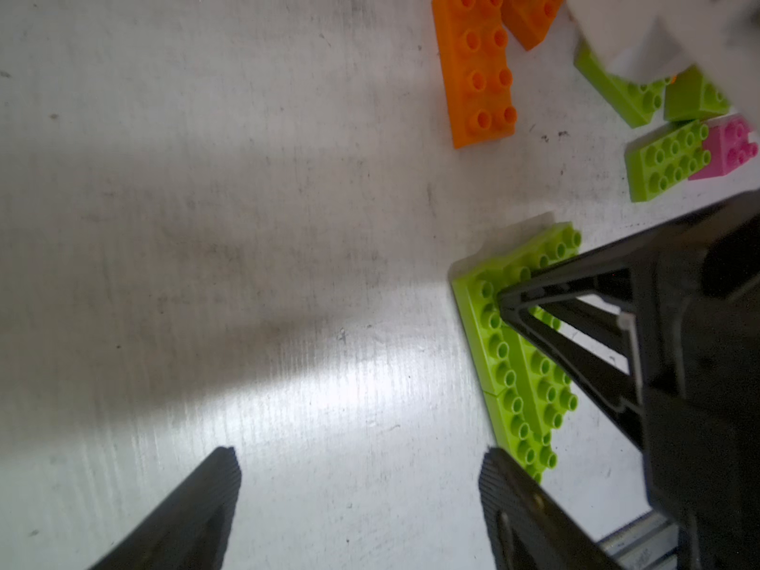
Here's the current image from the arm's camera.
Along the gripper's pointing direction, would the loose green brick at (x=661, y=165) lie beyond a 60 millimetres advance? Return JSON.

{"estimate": true}

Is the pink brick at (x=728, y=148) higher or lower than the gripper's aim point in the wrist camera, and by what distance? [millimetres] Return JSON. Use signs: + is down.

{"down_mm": -68}

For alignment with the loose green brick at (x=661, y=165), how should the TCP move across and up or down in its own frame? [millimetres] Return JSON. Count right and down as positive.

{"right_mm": 186, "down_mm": -61}

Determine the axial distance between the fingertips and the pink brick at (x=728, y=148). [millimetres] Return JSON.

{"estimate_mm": 162}

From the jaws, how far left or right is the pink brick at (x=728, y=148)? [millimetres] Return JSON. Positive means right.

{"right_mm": 244}

